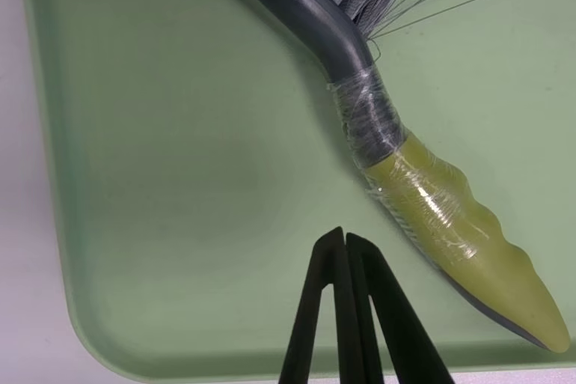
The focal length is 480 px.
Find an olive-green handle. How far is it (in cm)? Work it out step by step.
Position in the image: (420, 186)
Edge pixels: (447, 273), (501, 230)
Size in the image = √((501 - 447)² + (273 - 230)²) = 69 px
Actual size ≈ 2.6 cm
Depth = focal length × actual size / size in the image = 480 × 2.6 / 69 = 18.1 cm
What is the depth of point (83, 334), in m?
0.196
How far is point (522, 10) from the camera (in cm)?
18.0
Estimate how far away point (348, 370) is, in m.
0.085
